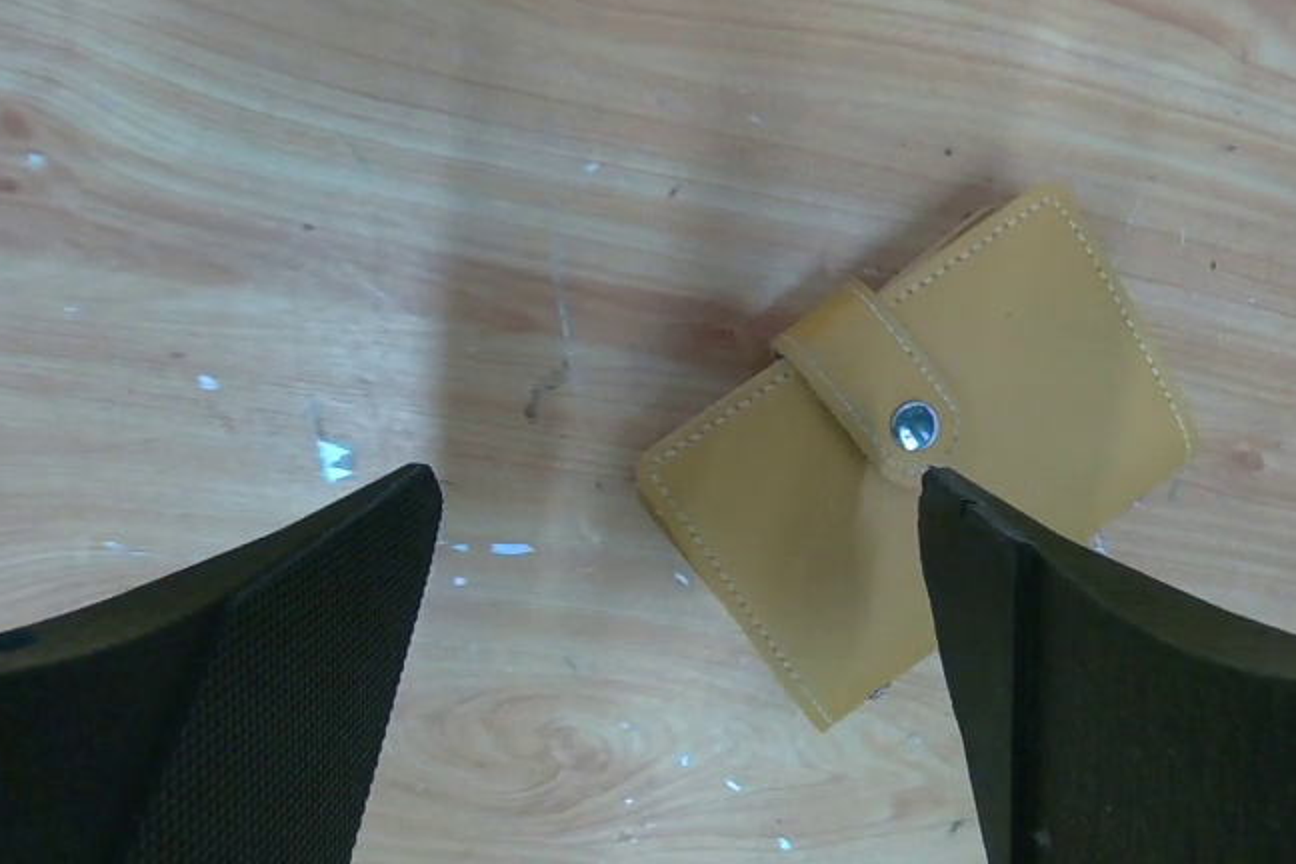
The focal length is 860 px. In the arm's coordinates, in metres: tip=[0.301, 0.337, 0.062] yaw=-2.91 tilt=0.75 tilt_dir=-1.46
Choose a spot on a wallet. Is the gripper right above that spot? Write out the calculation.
Wallet: pixel (983, 369)
Where the gripper would land: (669, 465)
Offset right in the image ~ 0.063 m
Offset up in the image ~ 0.019 m
Image right, in the arm's axes = (cos(yaw), sin(yaw)) = (cos(-2.91), sin(-2.91)) = (-0.973, -0.230)
Image up, in the arm's axes = (-sin(yaw), cos(yaw)) = (0.230, -0.973)
Move = offset right * image right + offset up * image up = 0.063 * (-0.973, -0.230) + 0.019 * (0.230, -0.973) = (-0.057, -0.033) m
Goal = tip + move = (0.301, 0.337) + (-0.057, -0.033) = (0.244, 0.304) m
Distance to move = sqrt((-0.057)**2 + (-0.033)**2) = 0.066 m
Lined up (within 0.02 m)? 0.066 >= 0.02, so no
